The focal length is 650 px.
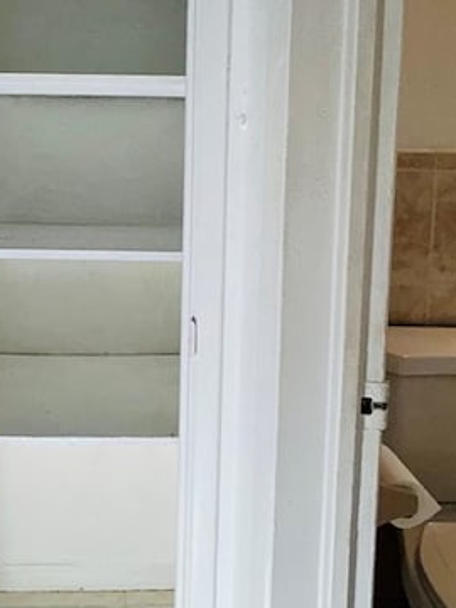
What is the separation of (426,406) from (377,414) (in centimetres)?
88

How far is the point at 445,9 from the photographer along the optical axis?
1.66 meters

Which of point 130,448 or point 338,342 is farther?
point 130,448

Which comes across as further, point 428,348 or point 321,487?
point 428,348

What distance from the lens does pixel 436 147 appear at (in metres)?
1.74

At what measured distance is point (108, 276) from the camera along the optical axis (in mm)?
1715

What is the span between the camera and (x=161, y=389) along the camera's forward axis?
159 cm

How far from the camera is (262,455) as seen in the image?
3.17 ft

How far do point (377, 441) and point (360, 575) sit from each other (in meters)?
0.17

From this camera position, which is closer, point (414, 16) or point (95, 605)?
point (414, 16)

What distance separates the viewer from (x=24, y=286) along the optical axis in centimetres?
170

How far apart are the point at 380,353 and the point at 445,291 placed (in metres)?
1.07

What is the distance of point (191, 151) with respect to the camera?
1066 mm

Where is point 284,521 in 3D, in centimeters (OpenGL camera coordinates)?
(6, -26, -90)

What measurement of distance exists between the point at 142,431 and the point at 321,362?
663 mm

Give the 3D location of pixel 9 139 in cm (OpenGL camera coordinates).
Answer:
(-56, 42, -156)

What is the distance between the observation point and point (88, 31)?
4.90 feet

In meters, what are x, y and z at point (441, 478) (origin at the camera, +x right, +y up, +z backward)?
(0.50, -0.40, -1.77)

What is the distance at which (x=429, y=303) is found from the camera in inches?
72.1

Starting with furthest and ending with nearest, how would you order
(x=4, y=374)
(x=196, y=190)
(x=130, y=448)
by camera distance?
(x=130, y=448) > (x=4, y=374) > (x=196, y=190)

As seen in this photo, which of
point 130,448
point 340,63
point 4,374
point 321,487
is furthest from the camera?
point 130,448

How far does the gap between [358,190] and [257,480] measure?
47 centimetres

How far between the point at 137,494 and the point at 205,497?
0.83 m
